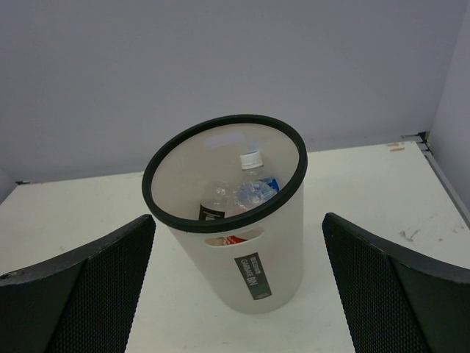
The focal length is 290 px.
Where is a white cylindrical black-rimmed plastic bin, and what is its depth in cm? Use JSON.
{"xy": [255, 273], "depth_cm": 34.7}
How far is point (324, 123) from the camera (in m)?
0.680
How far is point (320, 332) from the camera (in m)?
0.408
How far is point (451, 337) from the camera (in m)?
0.063
